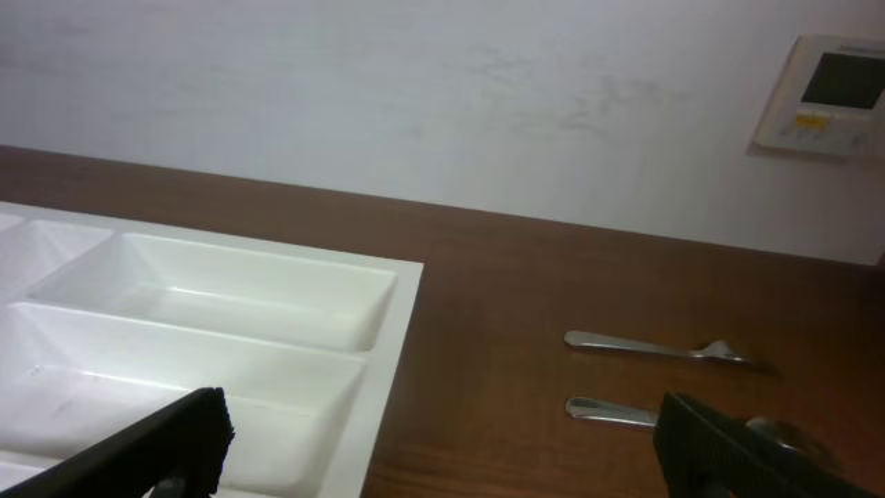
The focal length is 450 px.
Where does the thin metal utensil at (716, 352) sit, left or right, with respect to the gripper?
right
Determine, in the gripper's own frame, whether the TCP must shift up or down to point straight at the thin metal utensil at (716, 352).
down
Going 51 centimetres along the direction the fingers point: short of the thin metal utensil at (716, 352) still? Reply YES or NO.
NO
